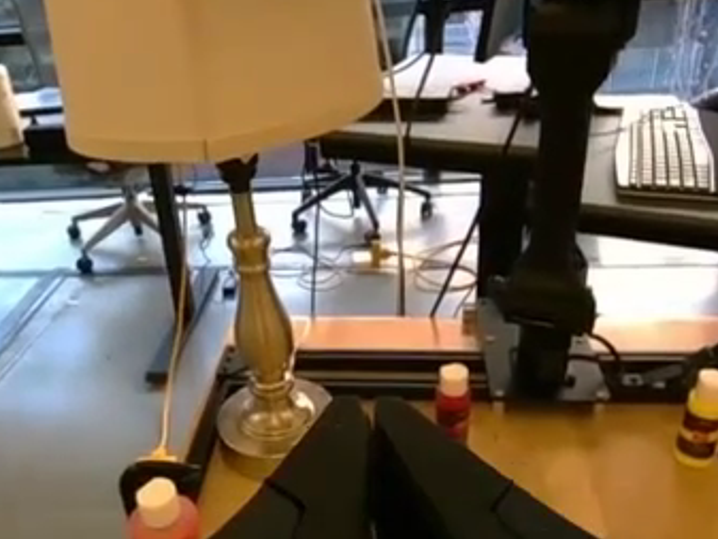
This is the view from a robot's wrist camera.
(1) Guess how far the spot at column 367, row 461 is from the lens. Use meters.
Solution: 0.081 m.
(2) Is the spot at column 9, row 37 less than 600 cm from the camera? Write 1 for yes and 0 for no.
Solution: 1
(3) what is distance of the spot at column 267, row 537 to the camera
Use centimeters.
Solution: 6.1 cm.
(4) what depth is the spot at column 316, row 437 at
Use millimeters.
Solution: 87 mm.
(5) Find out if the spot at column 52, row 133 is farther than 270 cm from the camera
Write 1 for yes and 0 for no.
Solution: 0
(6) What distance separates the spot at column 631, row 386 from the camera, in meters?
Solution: 0.774 m.
